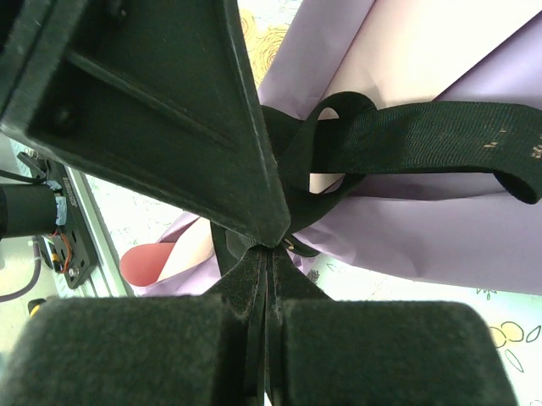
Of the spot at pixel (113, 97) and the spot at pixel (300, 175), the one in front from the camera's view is the spot at pixel (113, 97).
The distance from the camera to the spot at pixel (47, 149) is three inches.
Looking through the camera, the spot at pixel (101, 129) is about three inches away.
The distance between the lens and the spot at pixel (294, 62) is six inches.
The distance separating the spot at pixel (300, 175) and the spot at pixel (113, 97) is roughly three inches.
